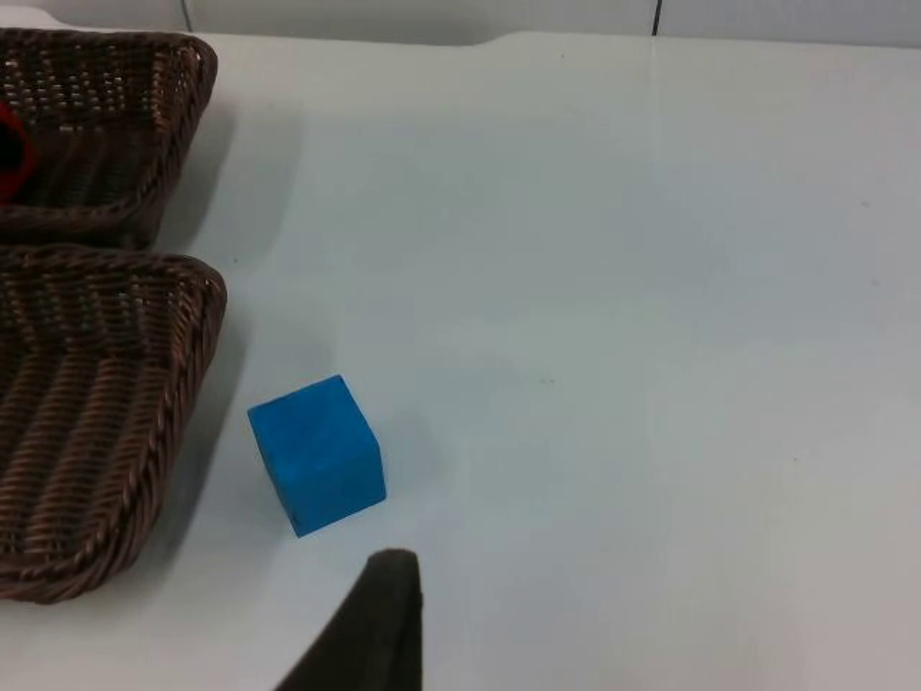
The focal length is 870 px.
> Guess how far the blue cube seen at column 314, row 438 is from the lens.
412 millimeters.
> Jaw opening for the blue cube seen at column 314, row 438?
51 millimeters.
